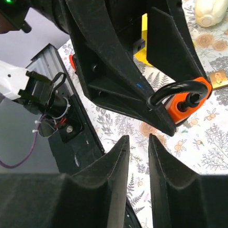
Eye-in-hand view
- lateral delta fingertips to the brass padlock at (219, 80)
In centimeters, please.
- right: 15.6 centimeters
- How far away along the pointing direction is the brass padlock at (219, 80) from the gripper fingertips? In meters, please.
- 0.230 meters
